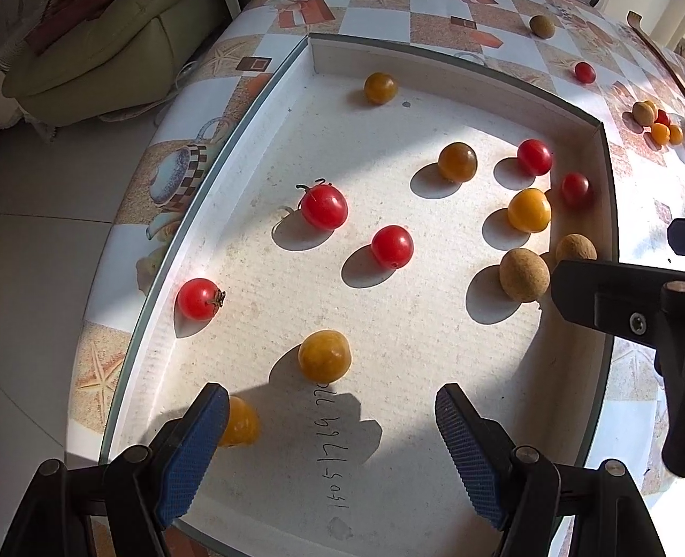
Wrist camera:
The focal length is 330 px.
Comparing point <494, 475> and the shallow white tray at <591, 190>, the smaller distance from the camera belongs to point <494, 475>.
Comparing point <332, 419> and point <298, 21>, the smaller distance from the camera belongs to point <332, 419>.
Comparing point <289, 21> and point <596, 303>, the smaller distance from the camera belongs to point <596, 303>.
